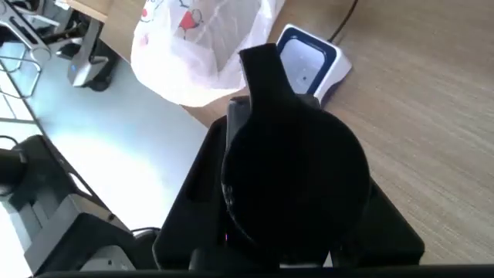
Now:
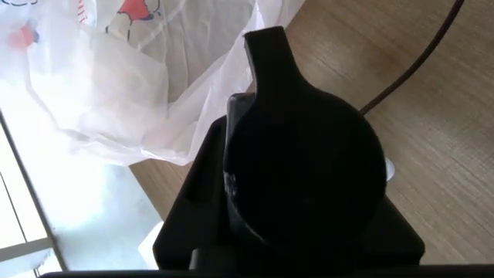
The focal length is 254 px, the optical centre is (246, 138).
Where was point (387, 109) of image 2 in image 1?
[346, 36]
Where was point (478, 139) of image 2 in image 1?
[395, 37]
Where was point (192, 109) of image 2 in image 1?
[234, 69]
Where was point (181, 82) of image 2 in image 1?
[223, 57]
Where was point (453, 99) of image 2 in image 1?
[378, 20]
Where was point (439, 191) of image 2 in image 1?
[381, 69]
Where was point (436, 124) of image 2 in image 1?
[373, 36]
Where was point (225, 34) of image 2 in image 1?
[246, 22]
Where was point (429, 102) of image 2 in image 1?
[367, 26]
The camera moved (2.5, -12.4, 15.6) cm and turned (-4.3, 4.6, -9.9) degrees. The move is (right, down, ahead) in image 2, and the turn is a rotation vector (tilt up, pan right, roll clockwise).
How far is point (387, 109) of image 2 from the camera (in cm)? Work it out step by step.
Same point in image 1: (346, 36)
Lens distortion: small
Corrected for the turn = (346, 36) rotated by (4.3, -4.6, 9.9) degrees = (343, 34)
Disparity in y = 34 - 109 = -75 px
Pixels from centre = 34 - 138 = -104 px
Depth = (focal length * move down - pixels from centre * move ahead) / disparity = (254 * (-12.4) - (-104) * 15.6) / (-75) = (-3149.6 - (-1622.4)) / (-75) = -1527.2 / (-75) = 20.4 cm
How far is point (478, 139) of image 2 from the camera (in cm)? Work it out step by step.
Same point in image 1: (395, 37)
Lens distortion: small
Corrected for the turn = (395, 37) rotated by (4.3, -4.6, 9.9) degrees = (389, 45)
Disparity in y = 45 - 139 = -94 px
Pixels from centre = 45 - 138 = -93 px
Depth = (focal length * move down - pixels from centre * move ahead) / disparity = (254 * (-12.4) - (-93) * 15.6) / (-94) = (-3149.6 - (-1450.8)) / (-94) = -1698.8 / (-94) = 18.1 cm
